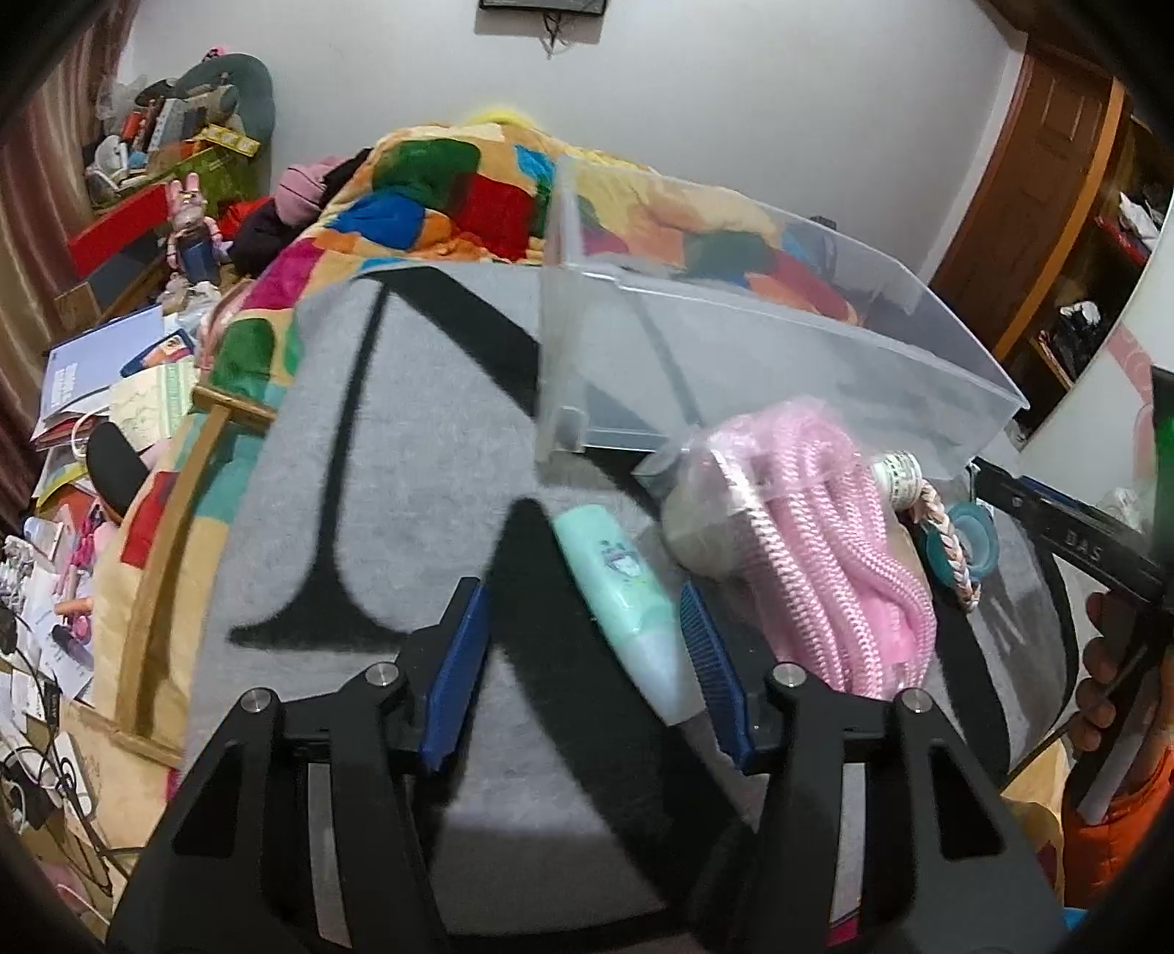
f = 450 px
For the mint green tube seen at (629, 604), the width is 21 mm.
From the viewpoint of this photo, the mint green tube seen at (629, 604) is 118 mm away.
